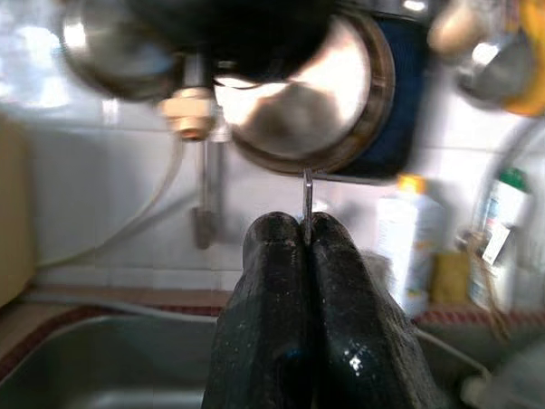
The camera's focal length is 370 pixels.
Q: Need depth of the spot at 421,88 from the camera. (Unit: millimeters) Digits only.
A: 546
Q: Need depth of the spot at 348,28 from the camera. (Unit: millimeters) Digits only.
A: 487
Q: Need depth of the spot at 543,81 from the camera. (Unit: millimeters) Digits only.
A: 560
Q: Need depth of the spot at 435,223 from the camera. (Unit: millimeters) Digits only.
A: 562
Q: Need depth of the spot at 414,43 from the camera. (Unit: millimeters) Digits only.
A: 532
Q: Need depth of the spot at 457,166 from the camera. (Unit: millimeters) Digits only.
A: 629
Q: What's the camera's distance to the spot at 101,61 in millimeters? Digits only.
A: 446
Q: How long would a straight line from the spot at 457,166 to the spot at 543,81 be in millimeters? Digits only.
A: 174
